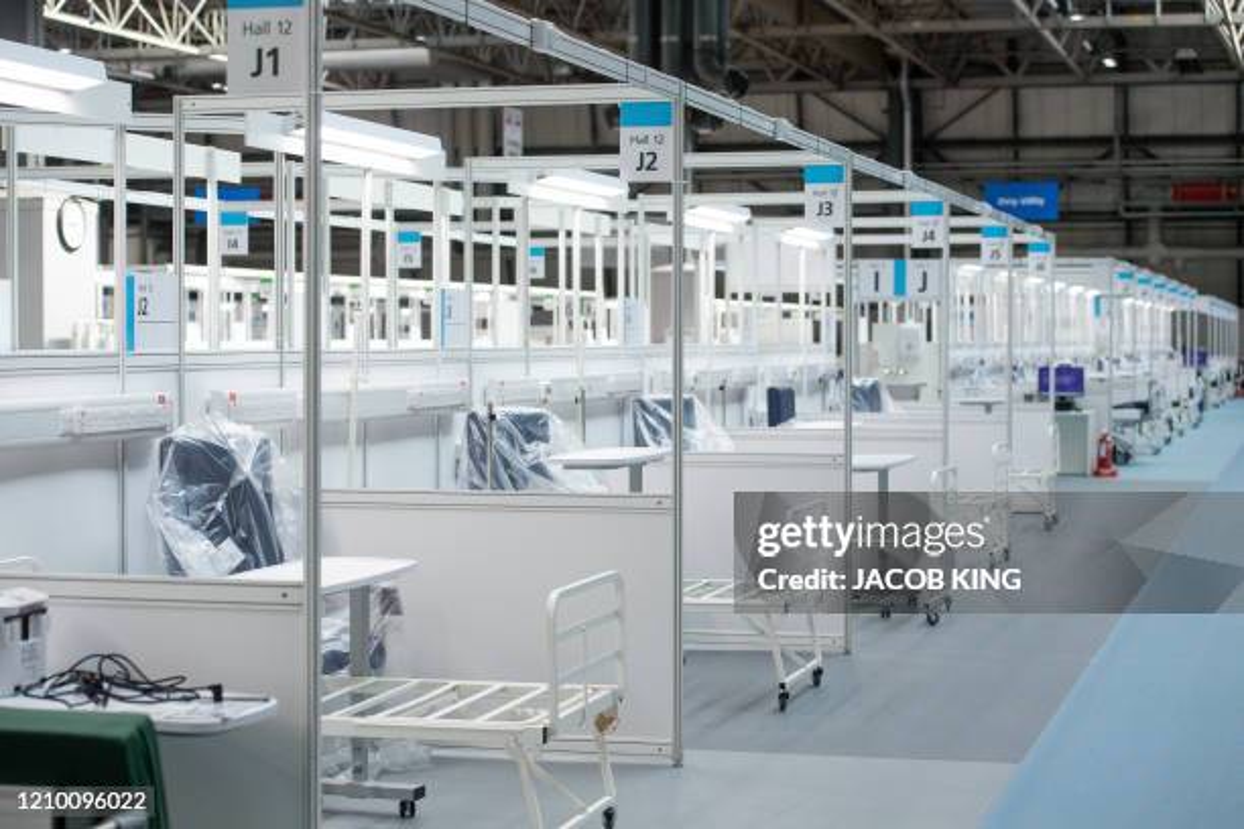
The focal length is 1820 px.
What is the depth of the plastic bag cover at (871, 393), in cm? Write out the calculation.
Edges: (851, 400), (894, 400)
True size ≈ 32.7 cm
Size in pixels = 894 - 851 = 43 px
Depth = focal length · true size / size in pixels = 1820 · 32.7 / 43 = 1384.0 cm
